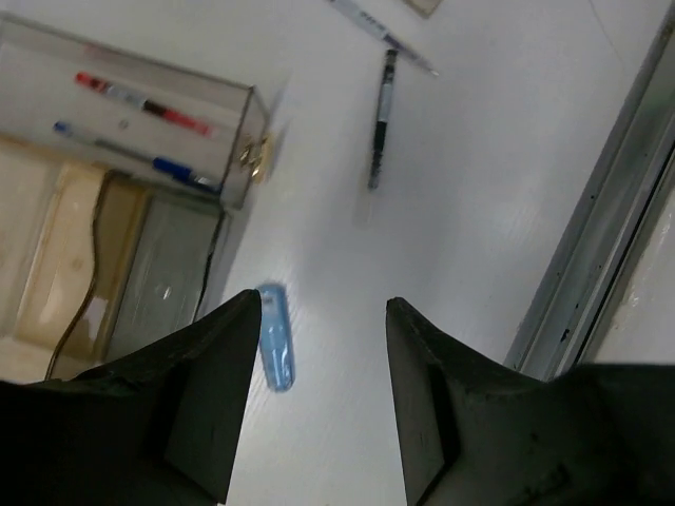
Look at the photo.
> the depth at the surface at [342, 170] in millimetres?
334 millimeters
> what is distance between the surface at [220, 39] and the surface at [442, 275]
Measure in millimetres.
261 millimeters
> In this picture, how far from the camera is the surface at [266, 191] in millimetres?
333 millimeters
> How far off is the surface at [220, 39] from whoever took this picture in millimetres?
329 millimeters
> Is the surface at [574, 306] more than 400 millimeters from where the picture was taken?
no
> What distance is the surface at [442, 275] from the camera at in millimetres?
338 millimeters
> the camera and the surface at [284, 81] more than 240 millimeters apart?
yes
